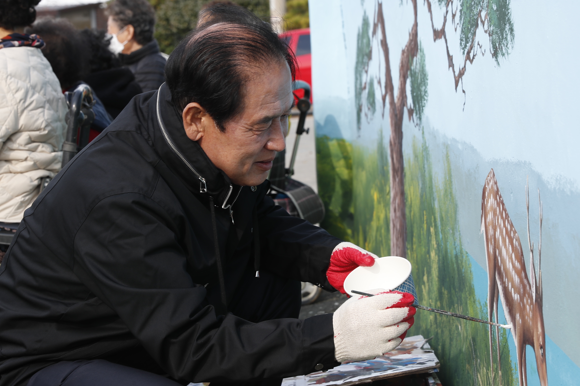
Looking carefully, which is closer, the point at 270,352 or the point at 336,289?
the point at 270,352

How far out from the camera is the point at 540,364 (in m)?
1.78

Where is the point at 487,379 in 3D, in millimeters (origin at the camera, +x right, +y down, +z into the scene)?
(578, 548, 2243)

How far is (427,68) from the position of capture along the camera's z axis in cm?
272

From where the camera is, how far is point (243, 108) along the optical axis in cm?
190

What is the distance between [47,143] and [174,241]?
1.55 meters

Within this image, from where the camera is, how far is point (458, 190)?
2453 millimetres

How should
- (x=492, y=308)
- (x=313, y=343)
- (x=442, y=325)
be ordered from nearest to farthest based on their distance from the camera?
1. (x=313, y=343)
2. (x=492, y=308)
3. (x=442, y=325)

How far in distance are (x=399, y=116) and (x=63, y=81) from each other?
1.94 metres

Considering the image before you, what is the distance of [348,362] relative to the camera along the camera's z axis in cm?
204

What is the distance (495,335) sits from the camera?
2.14 meters

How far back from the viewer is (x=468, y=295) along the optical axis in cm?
241

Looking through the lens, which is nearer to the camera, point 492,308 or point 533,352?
point 533,352

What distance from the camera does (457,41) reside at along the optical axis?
231 cm

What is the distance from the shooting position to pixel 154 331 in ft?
6.01

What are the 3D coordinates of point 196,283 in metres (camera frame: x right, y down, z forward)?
(-0.26, 0.25, 2.10)

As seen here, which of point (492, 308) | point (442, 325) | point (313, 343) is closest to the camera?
point (313, 343)

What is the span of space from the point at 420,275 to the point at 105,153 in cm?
158

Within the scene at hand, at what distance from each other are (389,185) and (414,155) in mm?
604

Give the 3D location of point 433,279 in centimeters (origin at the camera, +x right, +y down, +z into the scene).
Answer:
(54, 33, 289)

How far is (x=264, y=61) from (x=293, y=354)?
0.72 m

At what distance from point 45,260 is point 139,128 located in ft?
1.43

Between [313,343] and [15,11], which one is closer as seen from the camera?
[313,343]
